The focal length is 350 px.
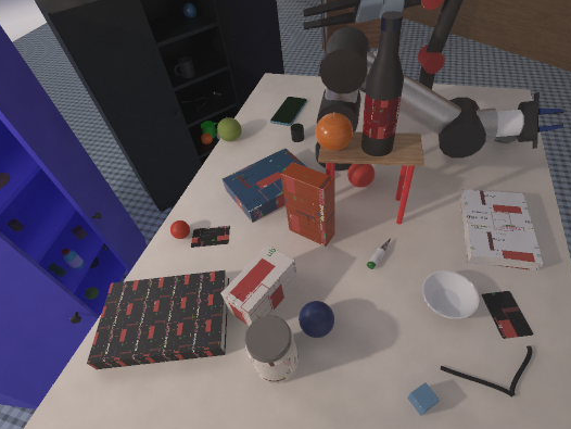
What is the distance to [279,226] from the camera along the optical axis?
798 mm

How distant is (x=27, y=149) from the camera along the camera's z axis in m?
1.03

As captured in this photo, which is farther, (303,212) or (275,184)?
(275,184)

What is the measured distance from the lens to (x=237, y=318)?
0.66 m

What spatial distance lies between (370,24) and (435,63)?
1.32 metres

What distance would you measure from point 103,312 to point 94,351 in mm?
75

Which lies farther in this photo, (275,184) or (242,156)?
(242,156)

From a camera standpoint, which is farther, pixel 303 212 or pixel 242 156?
pixel 242 156

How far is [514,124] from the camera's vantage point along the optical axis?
0.74 m

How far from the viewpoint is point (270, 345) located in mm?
502

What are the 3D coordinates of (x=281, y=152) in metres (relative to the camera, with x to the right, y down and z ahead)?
(-0.009, -0.160, 0.913)

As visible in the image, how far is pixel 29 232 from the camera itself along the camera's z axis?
4.700ft

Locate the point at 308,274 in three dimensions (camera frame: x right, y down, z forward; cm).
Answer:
(4.8, 12.3, 70.5)

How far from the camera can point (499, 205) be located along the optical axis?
0.73 meters

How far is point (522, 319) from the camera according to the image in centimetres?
59.3

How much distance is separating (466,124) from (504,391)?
0.52m

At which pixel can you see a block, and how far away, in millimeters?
[422, 399], 504 millimeters

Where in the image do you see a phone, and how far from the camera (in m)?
[289,111], 1.097 m

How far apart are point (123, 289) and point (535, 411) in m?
0.74

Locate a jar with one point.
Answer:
[271, 349]
